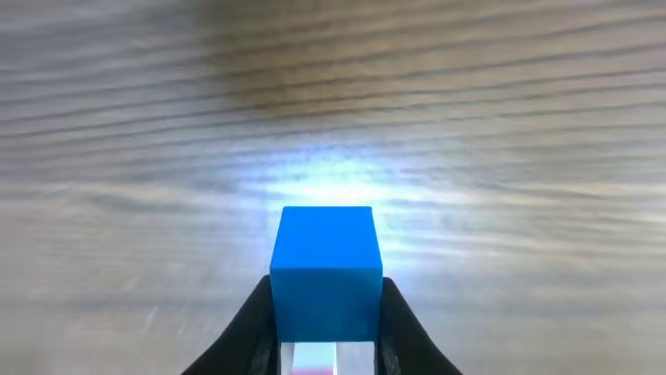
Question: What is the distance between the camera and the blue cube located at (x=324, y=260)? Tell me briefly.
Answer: About 7.8 centimeters.

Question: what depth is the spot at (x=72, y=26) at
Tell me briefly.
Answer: 15.6 centimeters, roughly.

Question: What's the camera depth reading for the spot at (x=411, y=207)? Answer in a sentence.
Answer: It's about 18.8 centimeters away.

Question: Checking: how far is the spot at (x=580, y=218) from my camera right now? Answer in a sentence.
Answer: It's 19.6 centimeters away.

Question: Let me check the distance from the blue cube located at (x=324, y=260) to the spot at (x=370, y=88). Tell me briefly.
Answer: 11.4 centimeters or so.

